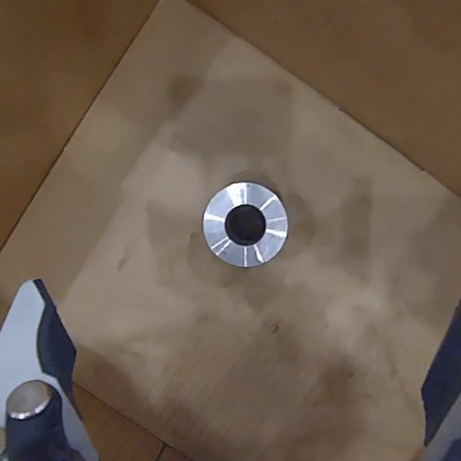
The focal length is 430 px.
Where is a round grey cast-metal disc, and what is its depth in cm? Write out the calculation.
Location: (245, 215)
Edges: (245, 182), (245, 267)
Size in pixels = 267 - 182 = 85 px
Real size ≈ 3.8 cm
Distance from the camera = focal length * real size / size in pixels = 430 * 3.8 / 85 = 19.2 cm
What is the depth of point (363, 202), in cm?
24.1
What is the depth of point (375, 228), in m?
0.242
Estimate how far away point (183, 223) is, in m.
0.243
